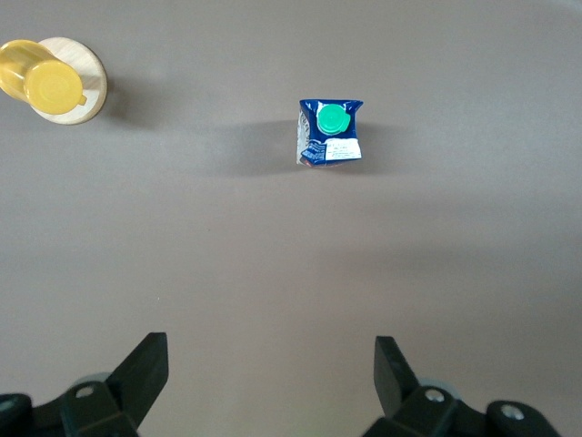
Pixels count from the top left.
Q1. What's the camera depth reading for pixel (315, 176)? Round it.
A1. Approx. 59 centimetres.

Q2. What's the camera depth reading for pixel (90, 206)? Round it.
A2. Approx. 59 centimetres.

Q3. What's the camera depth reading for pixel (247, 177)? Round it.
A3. Approx. 59 centimetres.

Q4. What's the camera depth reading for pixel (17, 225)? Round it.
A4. Approx. 60 centimetres.

